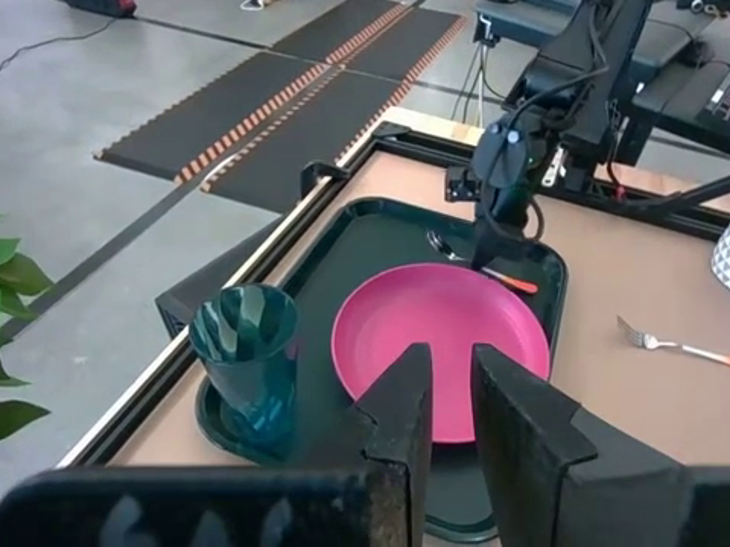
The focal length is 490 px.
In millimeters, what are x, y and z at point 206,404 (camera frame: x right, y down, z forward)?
(-167, 140, 535)

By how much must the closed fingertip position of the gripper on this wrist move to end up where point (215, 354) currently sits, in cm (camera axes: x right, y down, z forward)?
(-14.7, 4.9, 32.4)

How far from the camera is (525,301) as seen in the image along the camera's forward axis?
67.1 centimetres

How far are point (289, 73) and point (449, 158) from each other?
8.846 ft

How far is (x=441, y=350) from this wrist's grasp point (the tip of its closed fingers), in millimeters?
501

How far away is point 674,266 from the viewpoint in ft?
2.383

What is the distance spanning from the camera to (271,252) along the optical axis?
0.719 meters

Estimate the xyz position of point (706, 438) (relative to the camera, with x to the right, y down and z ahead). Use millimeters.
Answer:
(387, 187, 521)

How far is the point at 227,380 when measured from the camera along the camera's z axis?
1.350ft

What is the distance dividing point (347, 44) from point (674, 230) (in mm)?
3393

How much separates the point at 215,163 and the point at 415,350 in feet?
8.539

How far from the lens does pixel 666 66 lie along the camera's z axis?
1096 millimetres

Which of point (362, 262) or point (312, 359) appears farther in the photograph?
point (362, 262)

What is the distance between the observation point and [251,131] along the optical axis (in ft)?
9.034

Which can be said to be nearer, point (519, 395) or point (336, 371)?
point (519, 395)

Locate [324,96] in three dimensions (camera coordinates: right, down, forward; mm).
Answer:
(-242, -1091, 3072)

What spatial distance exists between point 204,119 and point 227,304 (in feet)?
8.806

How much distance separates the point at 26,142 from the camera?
8.628ft

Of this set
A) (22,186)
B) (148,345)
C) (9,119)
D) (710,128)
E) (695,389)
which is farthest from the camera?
(9,119)

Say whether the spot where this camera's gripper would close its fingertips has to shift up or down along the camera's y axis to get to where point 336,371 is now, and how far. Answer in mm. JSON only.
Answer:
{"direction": "down", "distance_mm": 86}

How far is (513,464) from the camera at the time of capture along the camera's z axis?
0.076 m

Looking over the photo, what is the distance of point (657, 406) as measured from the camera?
0.551m

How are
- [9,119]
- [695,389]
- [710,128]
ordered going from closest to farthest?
[695,389] < [710,128] < [9,119]

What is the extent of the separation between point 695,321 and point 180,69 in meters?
3.434

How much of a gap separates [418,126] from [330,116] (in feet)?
6.589

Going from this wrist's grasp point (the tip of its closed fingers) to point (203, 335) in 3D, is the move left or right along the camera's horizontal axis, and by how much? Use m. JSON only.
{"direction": "left", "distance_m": 0.153}

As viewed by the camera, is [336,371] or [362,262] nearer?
[336,371]
